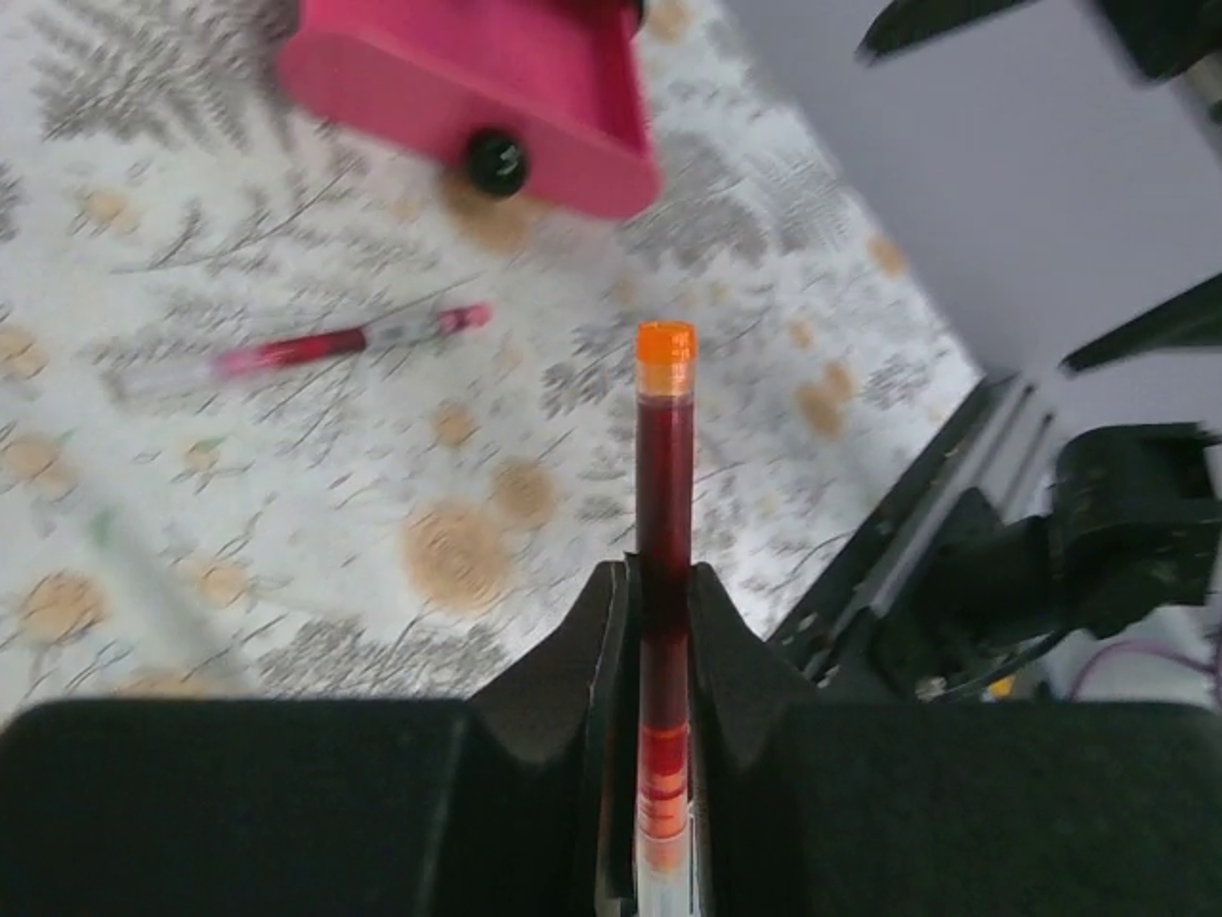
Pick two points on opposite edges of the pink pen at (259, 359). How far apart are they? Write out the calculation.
Real size ≈ 14.1 cm
Edges: (110, 389), (491, 315)
Size in pixels = √((491 - 110)² + (389 - 315)²) = 388 px
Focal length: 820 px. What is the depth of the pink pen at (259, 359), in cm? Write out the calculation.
Distance from the camera = focal length · real size / size in pixels = 820 · 14.1 / 388 = 29.8 cm
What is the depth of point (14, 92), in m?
0.265
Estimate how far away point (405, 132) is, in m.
0.354
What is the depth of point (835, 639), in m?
0.408
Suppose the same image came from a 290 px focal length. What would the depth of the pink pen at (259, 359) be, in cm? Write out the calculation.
Distance from the camera = focal length · real size / size in pixels = 290 · 14.1 / 388 = 10.5 cm
